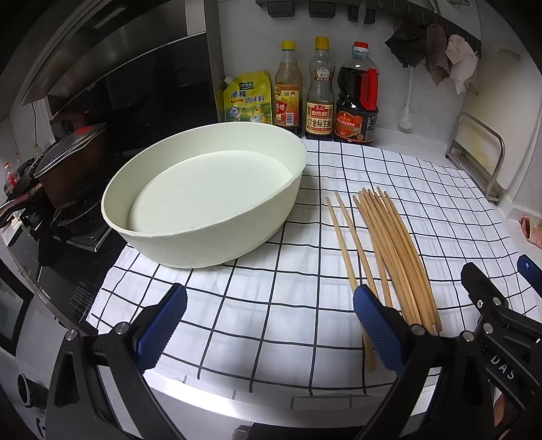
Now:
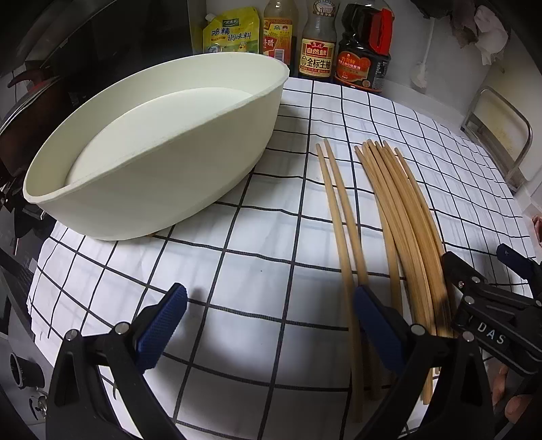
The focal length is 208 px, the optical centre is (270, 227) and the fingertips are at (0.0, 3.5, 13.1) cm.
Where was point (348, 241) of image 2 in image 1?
[352, 261]
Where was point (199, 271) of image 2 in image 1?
[260, 285]
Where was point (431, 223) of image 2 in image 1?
[410, 243]
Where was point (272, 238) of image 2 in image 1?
[305, 262]
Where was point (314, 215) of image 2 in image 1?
[329, 246]
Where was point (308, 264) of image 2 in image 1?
[328, 276]
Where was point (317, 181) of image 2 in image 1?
[329, 224]
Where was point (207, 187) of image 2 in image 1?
[261, 234]
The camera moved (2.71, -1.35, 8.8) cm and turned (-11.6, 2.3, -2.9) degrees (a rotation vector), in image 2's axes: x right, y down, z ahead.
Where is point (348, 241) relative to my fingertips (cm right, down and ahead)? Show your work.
Match in image 1: (352, 261)
Lens distortion: too large to triangulate
Depth ≈ 14.4 cm
Right of the camera ≈ 5.7 cm
Down from the camera ≈ 1.0 cm
From the fingertips = (right, down, depth) - fingertips = (5.7, 1.0, 14.4) - (0.0, 3.5, 13.1) = (5.7, -2.5, 1.3) cm
Would closing now pinch that exact spot? no
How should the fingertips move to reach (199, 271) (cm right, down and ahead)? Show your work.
Match in image 1: (260, 285)
Lens distortion: too large to triangulate
Depth ≈ 12.9 cm
Right of the camera ≈ -4.7 cm
Down from the camera ≈ 2.9 cm
From the fingertips = (right, down, depth) - fingertips = (-4.7, 2.9, 12.9) - (0.0, 3.5, 13.1) = (-4.7, -0.6, -0.2) cm
Would closing now pinch that exact spot? maybe
